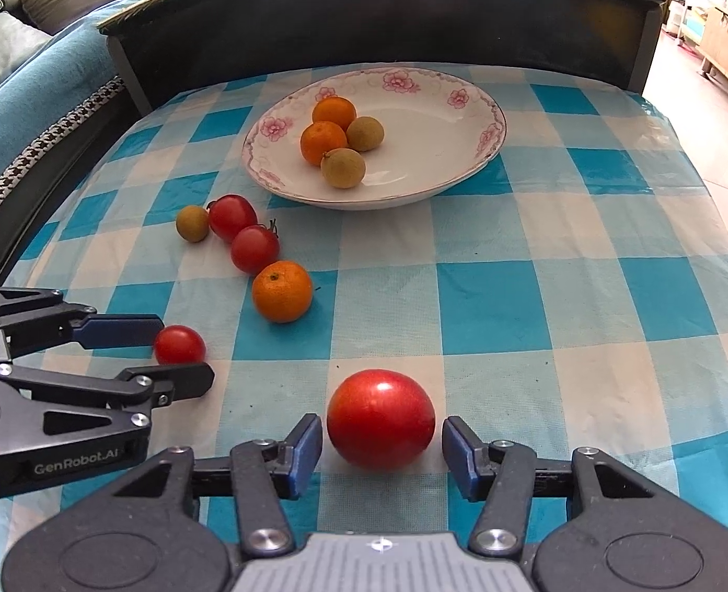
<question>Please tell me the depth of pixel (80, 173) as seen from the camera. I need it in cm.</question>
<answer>Approx. 41.5cm</answer>
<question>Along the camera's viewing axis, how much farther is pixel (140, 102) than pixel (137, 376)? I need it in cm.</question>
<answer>Approx. 30.0cm</answer>
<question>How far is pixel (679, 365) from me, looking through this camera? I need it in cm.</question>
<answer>Approx. 15.2cm</answer>
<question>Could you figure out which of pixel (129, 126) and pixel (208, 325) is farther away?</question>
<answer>Pixel (129, 126)</answer>
